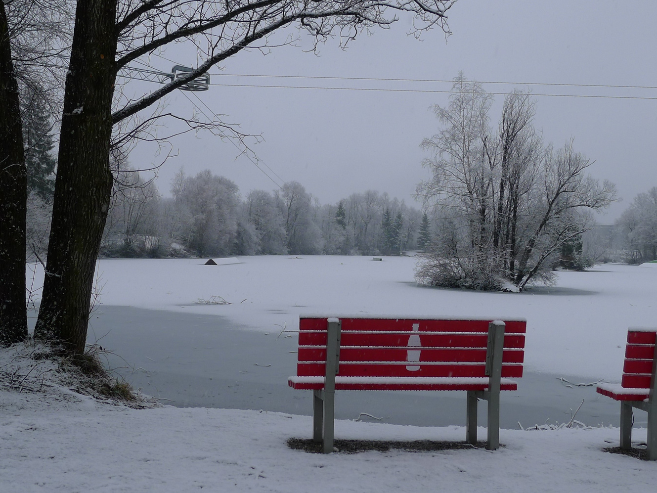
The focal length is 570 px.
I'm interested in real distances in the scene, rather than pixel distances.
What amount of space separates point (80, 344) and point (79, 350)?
6 cm

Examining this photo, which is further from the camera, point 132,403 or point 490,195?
point 490,195

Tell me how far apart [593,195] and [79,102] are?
23.6m

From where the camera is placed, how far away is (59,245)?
5325 millimetres

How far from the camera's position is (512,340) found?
3.82 meters

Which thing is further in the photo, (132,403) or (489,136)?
(489,136)

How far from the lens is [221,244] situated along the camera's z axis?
7091 cm

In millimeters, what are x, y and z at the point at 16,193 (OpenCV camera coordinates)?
(-3134, -536, 5807)

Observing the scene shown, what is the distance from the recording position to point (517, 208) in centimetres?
2524

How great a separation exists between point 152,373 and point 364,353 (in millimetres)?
4751

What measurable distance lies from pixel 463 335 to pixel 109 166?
382cm

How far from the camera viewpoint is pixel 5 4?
21.5 ft

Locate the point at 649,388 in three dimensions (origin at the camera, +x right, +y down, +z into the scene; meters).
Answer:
(2.19, 0.97, 3.83)

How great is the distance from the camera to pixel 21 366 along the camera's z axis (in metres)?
5.09

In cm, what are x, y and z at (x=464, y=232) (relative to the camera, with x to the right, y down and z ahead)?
(616, -62, 2565)

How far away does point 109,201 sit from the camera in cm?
584

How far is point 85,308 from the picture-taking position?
5.55 meters

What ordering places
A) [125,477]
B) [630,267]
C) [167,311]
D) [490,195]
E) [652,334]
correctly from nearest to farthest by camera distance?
[125,477], [652,334], [167,311], [490,195], [630,267]

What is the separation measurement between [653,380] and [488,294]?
1925 cm

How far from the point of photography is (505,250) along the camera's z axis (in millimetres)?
24396

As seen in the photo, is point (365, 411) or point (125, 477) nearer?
point (125, 477)

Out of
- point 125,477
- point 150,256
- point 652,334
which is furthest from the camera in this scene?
point 150,256

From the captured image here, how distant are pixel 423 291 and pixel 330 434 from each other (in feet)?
64.2
